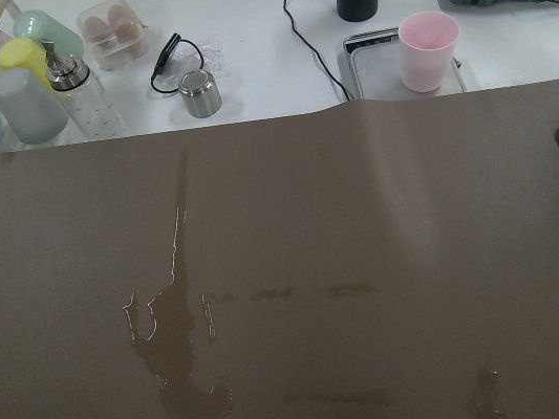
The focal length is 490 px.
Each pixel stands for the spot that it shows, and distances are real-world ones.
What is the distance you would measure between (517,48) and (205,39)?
1.698ft

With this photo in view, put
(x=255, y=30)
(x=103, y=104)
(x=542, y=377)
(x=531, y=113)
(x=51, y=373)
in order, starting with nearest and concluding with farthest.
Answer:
(x=542, y=377) → (x=51, y=373) → (x=531, y=113) → (x=103, y=104) → (x=255, y=30)

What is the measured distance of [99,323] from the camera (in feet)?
1.60

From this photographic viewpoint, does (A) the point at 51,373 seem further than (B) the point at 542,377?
Yes

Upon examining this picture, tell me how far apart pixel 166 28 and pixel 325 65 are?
12.85 inches

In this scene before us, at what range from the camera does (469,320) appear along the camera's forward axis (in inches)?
17.02

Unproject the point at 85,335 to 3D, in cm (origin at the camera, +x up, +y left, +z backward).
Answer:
(-12.5, 19.2, -48.3)

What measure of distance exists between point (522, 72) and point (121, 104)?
630mm

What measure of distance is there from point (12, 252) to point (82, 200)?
3.74 inches

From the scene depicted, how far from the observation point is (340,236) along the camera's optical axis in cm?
49.8

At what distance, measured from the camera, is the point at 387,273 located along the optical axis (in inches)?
18.42

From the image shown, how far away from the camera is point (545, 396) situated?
38.9cm

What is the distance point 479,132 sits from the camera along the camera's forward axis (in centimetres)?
54.0

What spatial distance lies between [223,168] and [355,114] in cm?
16.6

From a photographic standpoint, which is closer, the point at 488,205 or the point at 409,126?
the point at 488,205

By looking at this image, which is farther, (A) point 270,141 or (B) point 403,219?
(A) point 270,141

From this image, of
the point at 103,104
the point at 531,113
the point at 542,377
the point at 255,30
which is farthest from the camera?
the point at 255,30

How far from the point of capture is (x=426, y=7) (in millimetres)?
829

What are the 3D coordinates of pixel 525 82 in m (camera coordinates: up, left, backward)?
(0.185, -0.358, -0.706)

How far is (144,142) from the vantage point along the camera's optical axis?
0.61m

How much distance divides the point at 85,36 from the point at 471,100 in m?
0.66

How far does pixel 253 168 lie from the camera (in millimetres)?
564

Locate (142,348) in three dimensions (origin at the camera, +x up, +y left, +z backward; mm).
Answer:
(-133, 131, -466)
